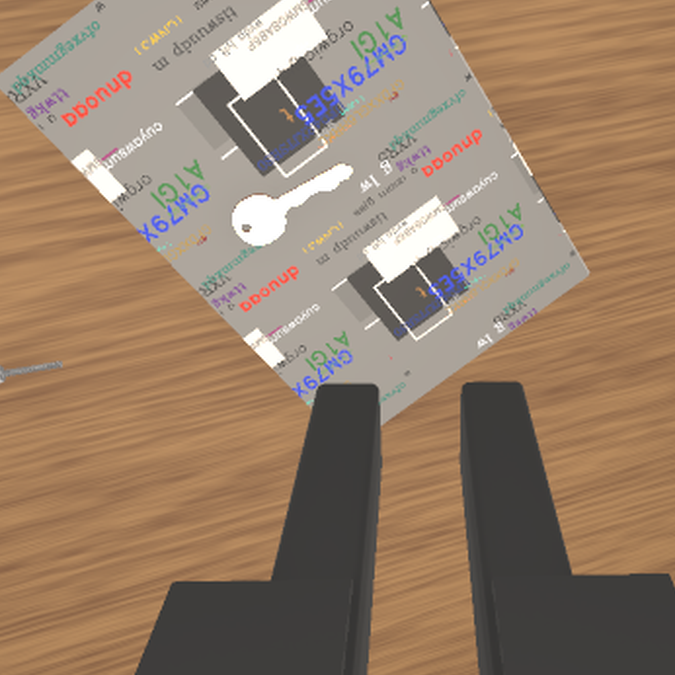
Question: Relative to the gripper, how far over to the left or right is the book @ 283,98? No need to be exact.
Answer: 5 cm left.

Question: vertical gripper-frame offset to the surface at 385,455? No need to be exact.
Answer: 15 cm down.

Question: What's the vertical misalignment between the gripper heading and the book @ 283,98, seen in the wrist cam? No need to be exact.
Answer: 4 cm up.

Question: Looking at the image, is the key @ 274,211 situated on the gripper's left or right?
Answer: Left.

Question: Before grasping the bolt @ 2,373, does the gripper need to go left?
Answer: Yes.

Question: To get the tool pointing straight at the surface at 246,63, which way do I go and by how much? No need to be exact.
Answer: 6 cm left / 5 cm up.

Question: Looking at the image, does the surface at 385,455 sit to the right of the end effector?
Answer: No.

Question: What is the lateral distance, with direction, from the gripper tips to the surface at 18,277? No need to be exact.
Answer: 16 cm left.

